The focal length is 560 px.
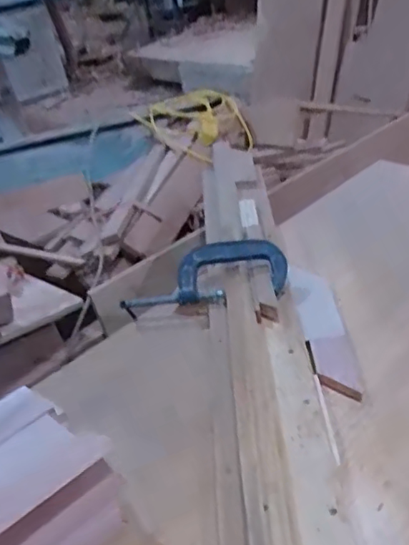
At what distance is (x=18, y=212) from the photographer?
5.212 feet

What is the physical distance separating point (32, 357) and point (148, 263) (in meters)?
0.34

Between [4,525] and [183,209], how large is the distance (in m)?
1.27

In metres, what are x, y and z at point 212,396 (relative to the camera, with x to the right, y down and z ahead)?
(0.010, 0.172, 0.755)

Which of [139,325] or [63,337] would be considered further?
[63,337]

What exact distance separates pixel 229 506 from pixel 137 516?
0.319 feet

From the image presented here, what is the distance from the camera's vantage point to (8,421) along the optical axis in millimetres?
612

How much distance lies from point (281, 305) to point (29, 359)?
69.5cm

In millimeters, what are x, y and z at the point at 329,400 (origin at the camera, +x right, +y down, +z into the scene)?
(161, 164, 694)

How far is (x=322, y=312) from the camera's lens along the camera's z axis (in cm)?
85.4

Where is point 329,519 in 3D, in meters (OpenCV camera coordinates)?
(0.125, 0.246, 0.514)

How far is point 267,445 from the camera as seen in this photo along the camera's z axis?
60.7 cm

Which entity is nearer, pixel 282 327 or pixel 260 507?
pixel 260 507

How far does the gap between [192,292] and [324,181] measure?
95.7 centimetres

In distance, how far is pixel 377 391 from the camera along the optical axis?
70.6cm

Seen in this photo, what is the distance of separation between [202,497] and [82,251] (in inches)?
39.16

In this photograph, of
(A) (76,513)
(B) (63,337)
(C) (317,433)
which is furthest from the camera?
(B) (63,337)

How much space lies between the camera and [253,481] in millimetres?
551

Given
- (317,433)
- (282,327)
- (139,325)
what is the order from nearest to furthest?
(317,433)
(282,327)
(139,325)

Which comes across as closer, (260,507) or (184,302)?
(260,507)

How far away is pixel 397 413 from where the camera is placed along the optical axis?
0.64 m

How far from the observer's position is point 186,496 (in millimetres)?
573

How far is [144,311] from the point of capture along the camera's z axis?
0.92m
